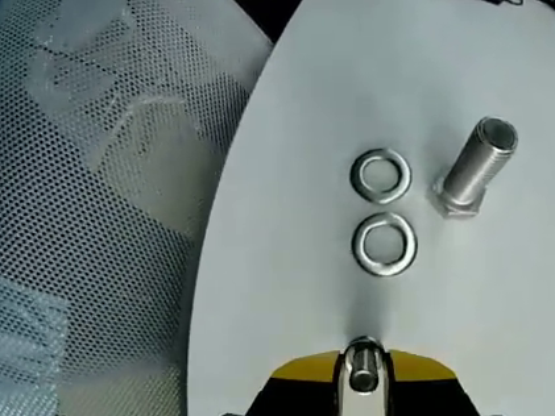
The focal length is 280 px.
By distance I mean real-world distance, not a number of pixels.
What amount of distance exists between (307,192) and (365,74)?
0.107 meters

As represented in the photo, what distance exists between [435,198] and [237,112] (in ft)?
0.599

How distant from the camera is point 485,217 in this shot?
0.128 m

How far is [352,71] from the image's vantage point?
0.635 ft

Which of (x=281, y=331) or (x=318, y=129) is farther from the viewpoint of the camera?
(x=318, y=129)

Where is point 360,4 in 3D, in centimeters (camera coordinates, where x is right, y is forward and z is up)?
(7.0, 23.2, 22.1)

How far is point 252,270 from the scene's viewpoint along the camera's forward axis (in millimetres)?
161

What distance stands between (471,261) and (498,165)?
64 mm

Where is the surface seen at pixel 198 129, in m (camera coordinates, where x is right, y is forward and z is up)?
(-0.067, 0.215, 0.063)

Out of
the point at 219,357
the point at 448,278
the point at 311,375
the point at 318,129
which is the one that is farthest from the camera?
the point at 318,129

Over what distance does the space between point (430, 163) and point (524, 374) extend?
144 millimetres

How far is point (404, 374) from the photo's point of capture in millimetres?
76

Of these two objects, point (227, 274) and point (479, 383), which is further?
point (227, 274)

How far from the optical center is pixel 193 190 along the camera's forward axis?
0.711ft

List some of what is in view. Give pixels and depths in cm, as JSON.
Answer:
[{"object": "stud", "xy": [477, 166], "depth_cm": 9.2}]

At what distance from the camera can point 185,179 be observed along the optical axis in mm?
211

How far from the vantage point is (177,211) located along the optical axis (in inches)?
8.14

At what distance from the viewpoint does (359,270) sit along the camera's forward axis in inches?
5.57
